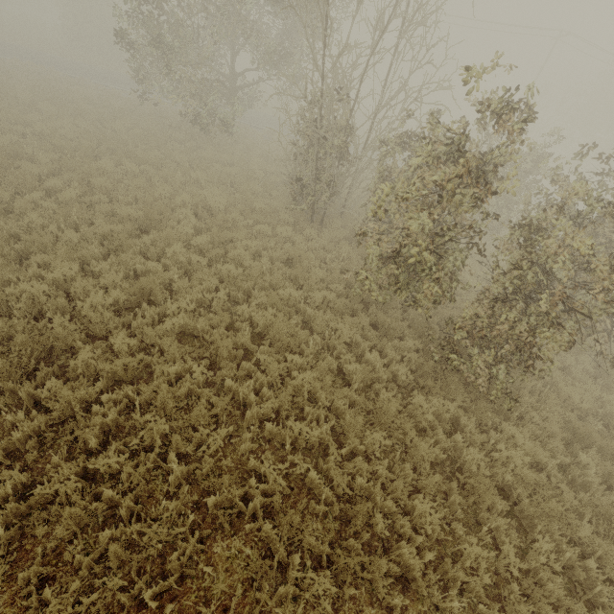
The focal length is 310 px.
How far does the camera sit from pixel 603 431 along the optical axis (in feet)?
22.5

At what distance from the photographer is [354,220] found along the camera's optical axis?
12.7 meters

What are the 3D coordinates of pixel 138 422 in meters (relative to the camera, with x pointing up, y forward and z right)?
(-1.70, 4.50, -2.47)

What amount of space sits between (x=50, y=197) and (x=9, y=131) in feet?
17.5

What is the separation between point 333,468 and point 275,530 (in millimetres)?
1302

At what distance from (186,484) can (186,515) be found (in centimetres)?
62

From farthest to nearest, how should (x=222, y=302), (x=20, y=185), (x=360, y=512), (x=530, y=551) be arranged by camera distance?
(x=20, y=185) → (x=222, y=302) → (x=530, y=551) → (x=360, y=512)

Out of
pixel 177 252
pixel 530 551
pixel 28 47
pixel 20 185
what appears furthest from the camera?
pixel 28 47

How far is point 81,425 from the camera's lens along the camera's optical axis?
4.25 m

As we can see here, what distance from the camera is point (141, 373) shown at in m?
5.57

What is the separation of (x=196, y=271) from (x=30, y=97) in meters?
16.7

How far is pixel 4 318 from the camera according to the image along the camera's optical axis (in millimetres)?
5691

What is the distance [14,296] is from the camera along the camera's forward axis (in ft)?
18.9

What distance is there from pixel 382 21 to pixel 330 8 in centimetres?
901

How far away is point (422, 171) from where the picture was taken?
6.30 meters

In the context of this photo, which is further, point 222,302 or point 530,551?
point 222,302

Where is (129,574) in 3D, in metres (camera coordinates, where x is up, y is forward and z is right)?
(-3.09, 3.55, -2.06)

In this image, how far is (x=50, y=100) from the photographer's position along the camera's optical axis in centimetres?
1567

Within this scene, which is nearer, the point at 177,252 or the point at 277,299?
the point at 277,299

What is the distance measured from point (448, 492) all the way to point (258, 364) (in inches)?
160

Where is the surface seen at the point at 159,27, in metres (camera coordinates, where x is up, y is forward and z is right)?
(11.76, 12.91, -6.19)

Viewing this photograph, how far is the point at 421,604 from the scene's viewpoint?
3932 mm
